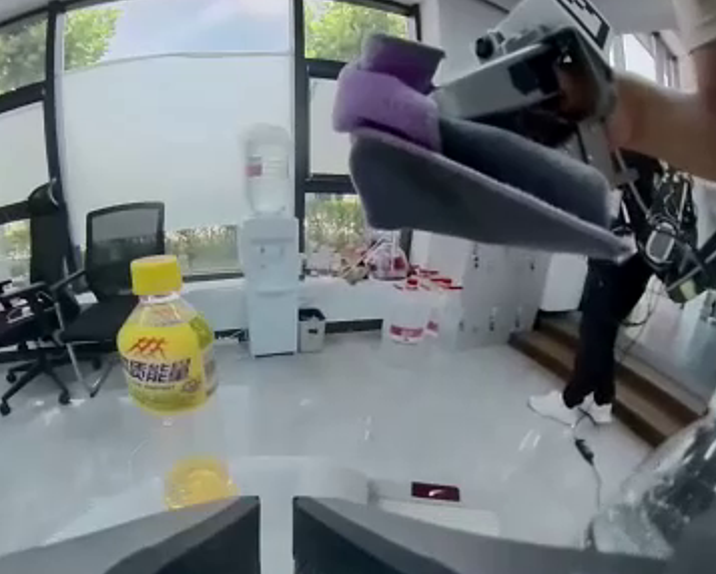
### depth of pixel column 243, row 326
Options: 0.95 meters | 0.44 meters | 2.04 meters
2.04 meters

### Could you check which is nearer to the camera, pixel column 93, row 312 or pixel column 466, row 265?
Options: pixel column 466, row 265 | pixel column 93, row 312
pixel column 93, row 312

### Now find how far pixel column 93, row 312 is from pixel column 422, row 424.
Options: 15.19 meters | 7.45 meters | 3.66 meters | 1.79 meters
1.79 meters

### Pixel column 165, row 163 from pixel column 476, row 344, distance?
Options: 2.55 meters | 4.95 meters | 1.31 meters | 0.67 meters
2.55 meters

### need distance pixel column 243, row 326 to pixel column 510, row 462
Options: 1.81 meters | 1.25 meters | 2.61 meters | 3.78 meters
1.81 meters

